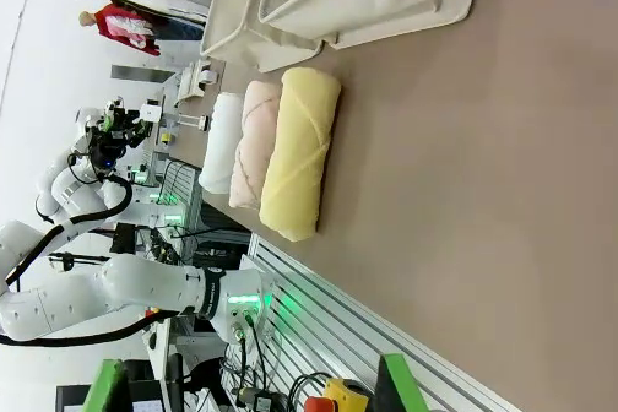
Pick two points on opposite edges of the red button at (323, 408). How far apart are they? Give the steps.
Physical size ≈ 5.1 cm
Edge pixels: (304, 408), (336, 408)
Size in the image = 336 - 304 = 32 px
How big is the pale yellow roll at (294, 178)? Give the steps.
Physical size ≈ 22.5 cm
Edge pixels: (284, 237), (313, 70)
Size in the image = √((313 - 284)² + (237 - 70)²) = 169 px
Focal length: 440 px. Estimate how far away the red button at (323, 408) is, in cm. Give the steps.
Distance = focal length × physical size / size in the image = 440 × 5.1 / 32 = 70.1 cm
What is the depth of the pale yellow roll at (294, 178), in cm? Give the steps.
Distance = focal length × physical size / size in the image = 440 × 22.5 / 169 = 58.6 cm
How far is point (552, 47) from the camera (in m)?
0.265
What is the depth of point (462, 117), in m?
0.362
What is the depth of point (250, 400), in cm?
103.6
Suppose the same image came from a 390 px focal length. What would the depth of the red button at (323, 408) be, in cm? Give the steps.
Distance = focal length × physical size / size in the image = 390 × 5.1 / 32 = 62.2 cm
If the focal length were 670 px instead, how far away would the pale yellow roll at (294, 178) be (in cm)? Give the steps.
Distance = focal length × physical size / size in the image = 670 × 22.5 / 169 = 89.2 cm
